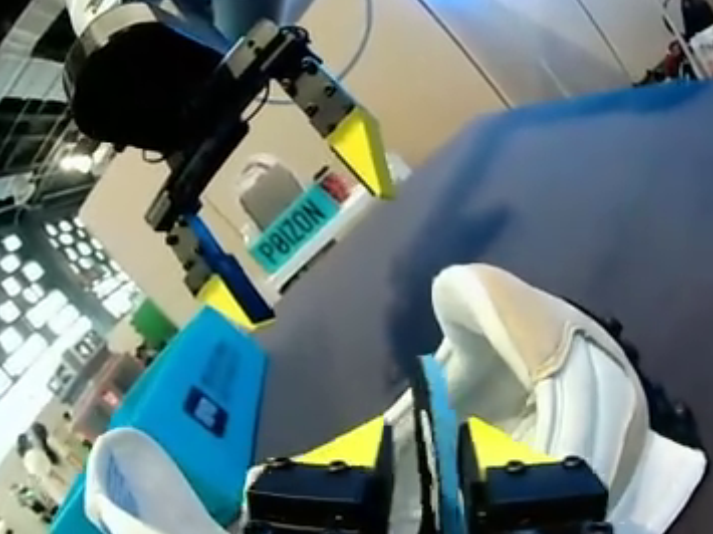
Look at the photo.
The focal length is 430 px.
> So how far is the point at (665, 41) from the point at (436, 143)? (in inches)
Best guess: 66.8 inches.
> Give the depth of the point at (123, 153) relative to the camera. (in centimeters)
Estimated at 222.7 centimeters.
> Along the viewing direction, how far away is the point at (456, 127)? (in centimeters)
Its depth is about 200.3 centimeters.
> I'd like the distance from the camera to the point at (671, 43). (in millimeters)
It's 1813 millimeters away.
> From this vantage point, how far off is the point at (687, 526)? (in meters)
That's 0.099 meters.
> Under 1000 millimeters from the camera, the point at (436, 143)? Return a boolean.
False
